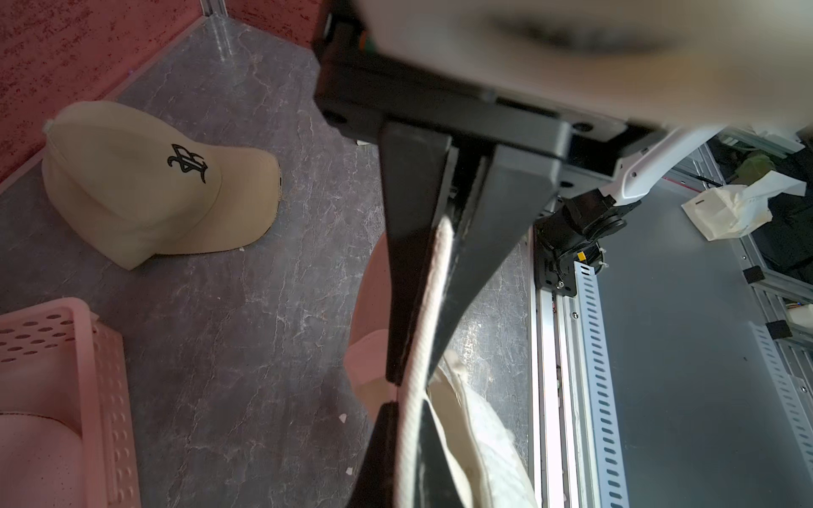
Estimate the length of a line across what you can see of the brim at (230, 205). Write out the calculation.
True span: about 16.1 cm
Opposite edges: (208, 252), (257, 149)
Span in pixels = sqrt((257 - 208)^2 + (252 - 149)^2) = 114 px
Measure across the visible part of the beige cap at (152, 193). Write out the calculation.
True span: about 16.9 cm
Opposite edges: (128, 269), (174, 129)
Span in pixels = sqrt((174 - 128)^2 + (269 - 129)^2) = 147 px
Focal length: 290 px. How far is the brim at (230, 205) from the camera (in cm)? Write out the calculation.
Depth = focal length * true span / span in pixels = 290 * 16.1 / 114 = 41.0 cm
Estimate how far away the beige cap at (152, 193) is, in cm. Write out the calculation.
Depth = focal length * true span / span in pixels = 290 * 16.9 / 147 = 33.3 cm
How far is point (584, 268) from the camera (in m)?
0.51
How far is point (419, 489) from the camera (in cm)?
6.1
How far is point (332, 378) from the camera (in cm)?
34.2
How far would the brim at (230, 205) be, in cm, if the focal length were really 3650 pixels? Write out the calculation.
Depth = focal length * true span / span in pixels = 3650 * 16.1 / 114 = 515.5 cm
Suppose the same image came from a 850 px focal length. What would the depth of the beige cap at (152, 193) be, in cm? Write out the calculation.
Depth = focal length * true span / span in pixels = 850 * 16.9 / 147 = 97.7 cm
